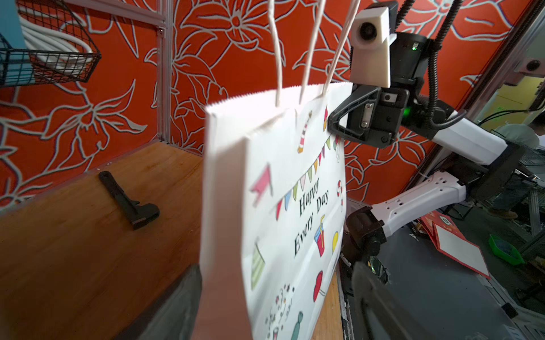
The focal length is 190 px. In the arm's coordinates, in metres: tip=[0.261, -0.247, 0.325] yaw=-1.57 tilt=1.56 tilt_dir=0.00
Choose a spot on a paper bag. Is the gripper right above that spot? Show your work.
Paper bag: pixel (256, 250)
Where the gripper would land: (263, 308)
Gap right in the picture ~ -0.011 m
Gap up in the picture ~ 0.008 m
Picture right, in the arm's axes = (cos(yaw), sin(yaw)) = (cos(-1.57), sin(-1.57)) = (0.001, -1.000)
Picture up, in the arm's axes = (-sin(yaw), cos(yaw)) = (1.000, 0.001)
Move = gap right * picture right + gap up * picture up = -0.011 * (0.001, -1.000) + 0.008 * (1.000, 0.001) = (0.008, 0.011) m
Target = tip + move = (0.261, -0.247) + (0.008, 0.011) = (0.269, -0.236) m
Distance to move = sqrt(0.008**2 + 0.011**2) = 0.014 m
Lined up (within 0.02 m)? 0.014 < 0.02, so yes
